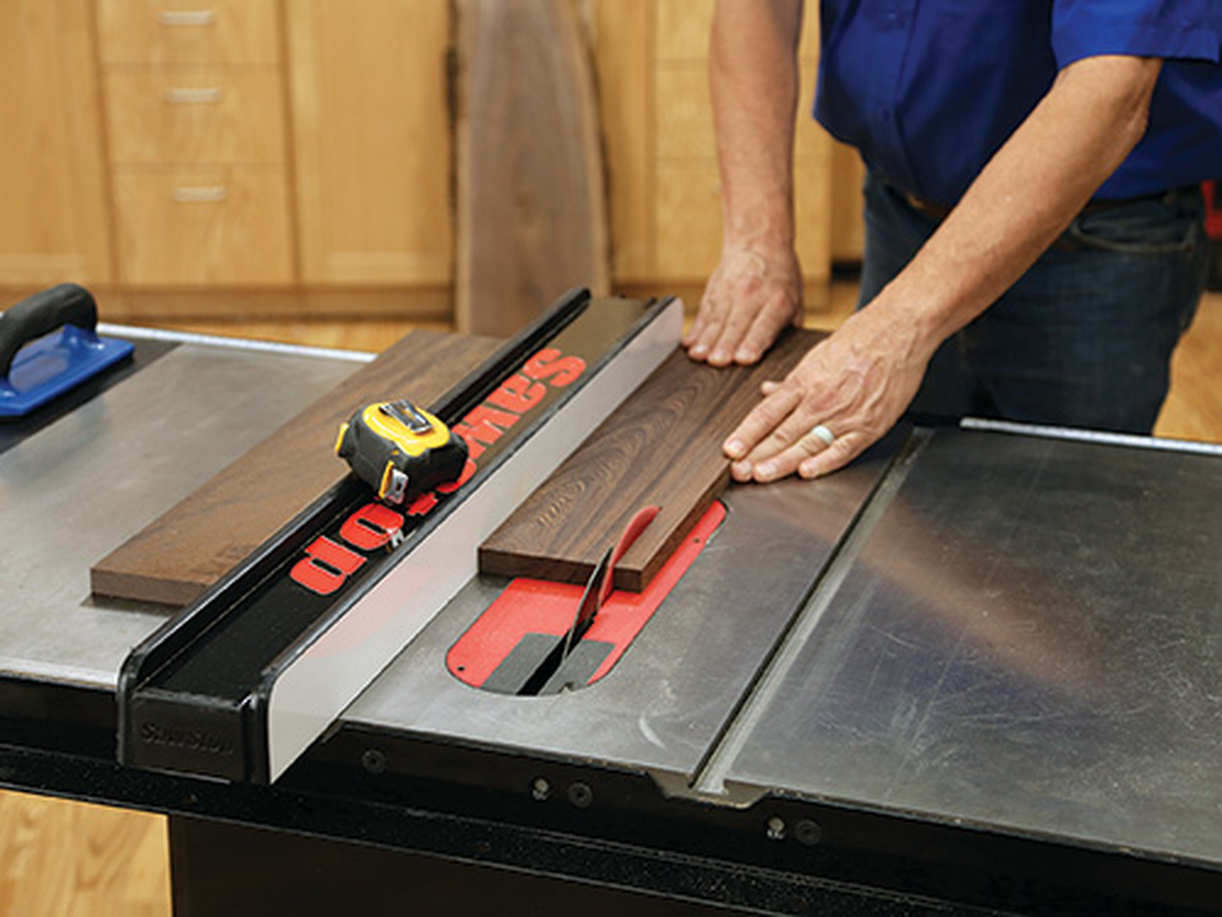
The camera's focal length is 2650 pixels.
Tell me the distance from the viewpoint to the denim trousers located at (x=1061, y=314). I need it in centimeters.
235 centimeters.
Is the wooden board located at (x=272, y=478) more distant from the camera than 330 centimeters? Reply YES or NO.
NO.
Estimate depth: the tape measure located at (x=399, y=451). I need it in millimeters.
1827 millimeters.
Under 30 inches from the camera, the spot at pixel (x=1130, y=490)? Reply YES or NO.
NO.
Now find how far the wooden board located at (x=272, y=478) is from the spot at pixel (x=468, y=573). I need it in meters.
0.19 meters.
